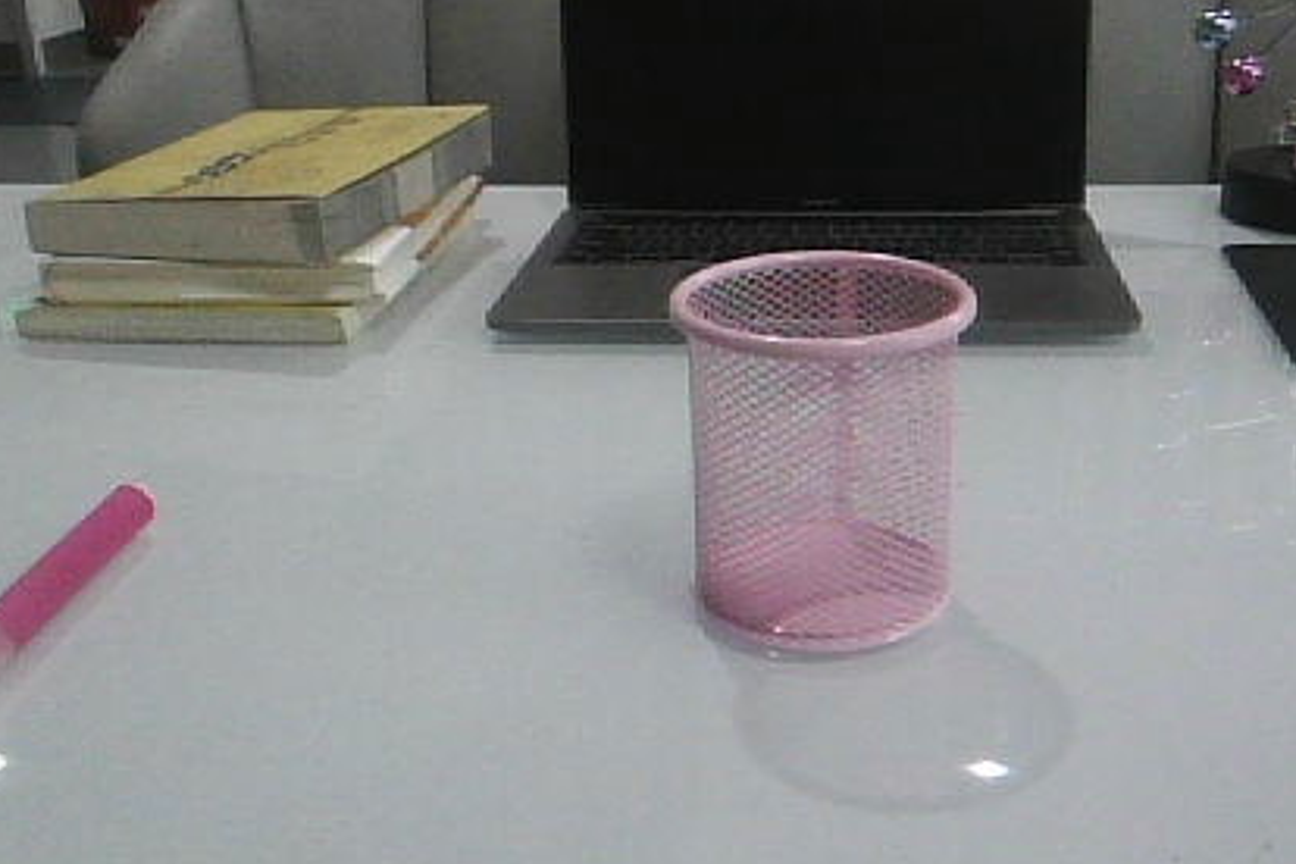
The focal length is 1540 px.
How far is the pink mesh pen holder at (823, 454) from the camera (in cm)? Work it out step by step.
True span ≈ 13.0 cm
Endpoints: (823, 252), (823, 655)
Span in pixels = 655 − 252 = 403 px
Distance from the camera = focal length × true span ÷ span in pixels = 1540 × 13.0 ÷ 403 = 49.7 cm
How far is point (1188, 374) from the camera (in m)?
0.679
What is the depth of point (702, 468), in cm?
45.1
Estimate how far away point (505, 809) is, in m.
0.393
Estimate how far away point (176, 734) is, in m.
0.424
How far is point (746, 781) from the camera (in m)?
0.403
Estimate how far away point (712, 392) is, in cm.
43.9
